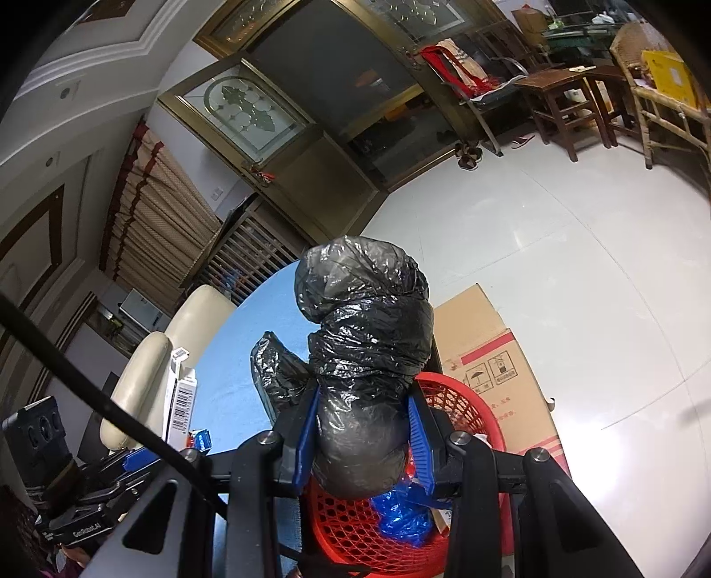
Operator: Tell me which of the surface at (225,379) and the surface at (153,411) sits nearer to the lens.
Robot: surface at (225,379)
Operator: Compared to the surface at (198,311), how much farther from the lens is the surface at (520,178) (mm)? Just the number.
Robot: 214
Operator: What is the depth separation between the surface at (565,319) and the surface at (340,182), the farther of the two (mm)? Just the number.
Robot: 1383
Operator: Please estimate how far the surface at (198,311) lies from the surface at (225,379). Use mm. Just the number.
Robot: 615
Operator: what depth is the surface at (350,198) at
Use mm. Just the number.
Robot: 2164
